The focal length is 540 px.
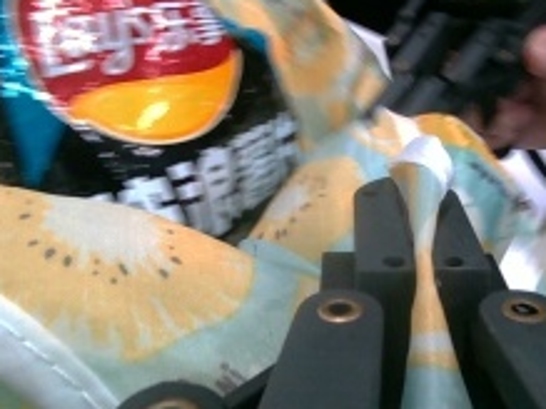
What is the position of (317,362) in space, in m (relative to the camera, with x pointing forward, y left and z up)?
(0.062, -0.005, -0.018)

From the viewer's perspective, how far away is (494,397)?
0.226 ft

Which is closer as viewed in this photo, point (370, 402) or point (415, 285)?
point (370, 402)

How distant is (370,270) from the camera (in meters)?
0.078

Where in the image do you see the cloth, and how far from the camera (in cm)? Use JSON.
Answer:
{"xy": [420, 170], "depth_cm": 10.3}

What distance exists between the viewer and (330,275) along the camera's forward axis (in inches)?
3.50

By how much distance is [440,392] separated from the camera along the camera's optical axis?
67 millimetres

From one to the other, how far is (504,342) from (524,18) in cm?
22.4

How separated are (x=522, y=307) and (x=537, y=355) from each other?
0.41 inches

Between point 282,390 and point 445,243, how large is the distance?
0.041m

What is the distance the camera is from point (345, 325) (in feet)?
0.220

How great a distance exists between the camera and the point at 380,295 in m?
0.078

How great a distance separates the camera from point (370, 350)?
62 millimetres

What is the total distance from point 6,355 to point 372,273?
2.24 inches

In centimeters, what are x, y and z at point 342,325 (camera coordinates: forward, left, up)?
(6.7, -0.9, -1.5)

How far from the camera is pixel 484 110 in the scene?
250mm
